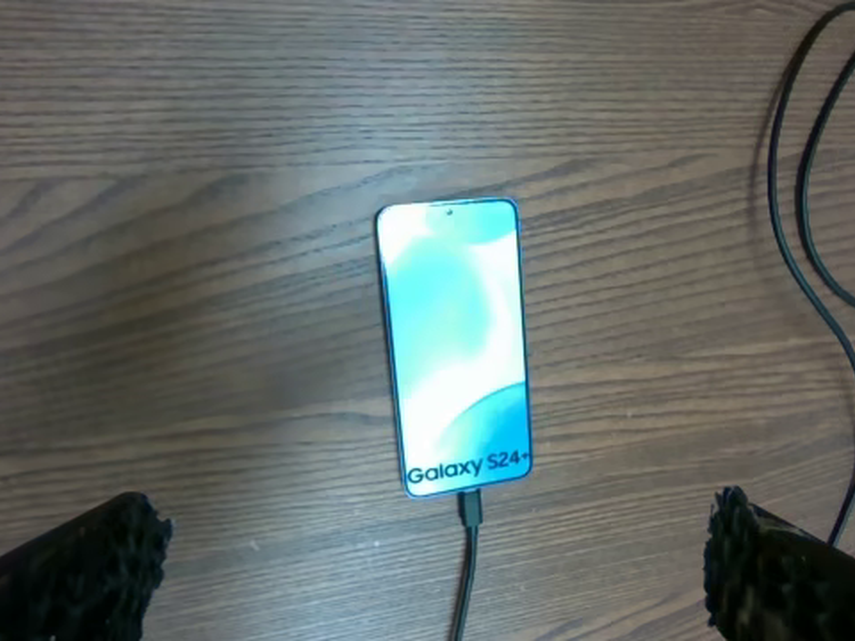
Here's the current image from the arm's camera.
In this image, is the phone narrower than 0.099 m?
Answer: yes
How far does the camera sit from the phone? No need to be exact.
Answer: Looks like 0.30 m.
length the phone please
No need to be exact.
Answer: 0.16 m.
